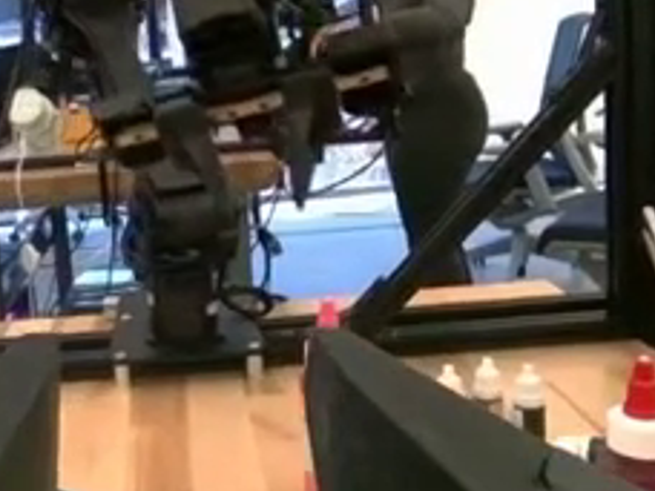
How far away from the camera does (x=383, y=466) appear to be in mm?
87

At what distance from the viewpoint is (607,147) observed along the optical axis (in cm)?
80.5

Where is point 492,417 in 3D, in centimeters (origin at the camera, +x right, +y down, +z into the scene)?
(1.4, 1.5, 8.8)

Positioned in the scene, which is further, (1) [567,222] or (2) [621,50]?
(1) [567,222]

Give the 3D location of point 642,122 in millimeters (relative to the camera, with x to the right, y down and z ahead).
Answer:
(230, -95, 778)

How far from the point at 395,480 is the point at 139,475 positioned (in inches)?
21.06

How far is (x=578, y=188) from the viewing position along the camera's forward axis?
3.113m

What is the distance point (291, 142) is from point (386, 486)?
1.608ft

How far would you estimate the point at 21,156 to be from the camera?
221.6 centimetres

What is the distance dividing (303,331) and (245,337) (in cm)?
4.8

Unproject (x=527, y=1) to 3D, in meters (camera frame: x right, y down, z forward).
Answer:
(0.786, -1.005, 4.077)

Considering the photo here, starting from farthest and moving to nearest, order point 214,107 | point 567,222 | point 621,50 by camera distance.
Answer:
point 567,222, point 621,50, point 214,107

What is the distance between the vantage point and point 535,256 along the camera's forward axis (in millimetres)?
2829

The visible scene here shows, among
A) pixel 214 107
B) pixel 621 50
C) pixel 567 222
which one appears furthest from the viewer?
pixel 567 222

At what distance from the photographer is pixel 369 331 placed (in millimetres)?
789

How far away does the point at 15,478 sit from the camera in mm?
75

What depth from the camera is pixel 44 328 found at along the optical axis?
881 mm

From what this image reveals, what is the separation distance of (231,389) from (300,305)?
197mm

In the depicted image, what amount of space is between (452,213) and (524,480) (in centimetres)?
71.1

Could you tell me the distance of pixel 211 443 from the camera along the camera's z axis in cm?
63.2

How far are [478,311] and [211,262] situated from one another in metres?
0.236
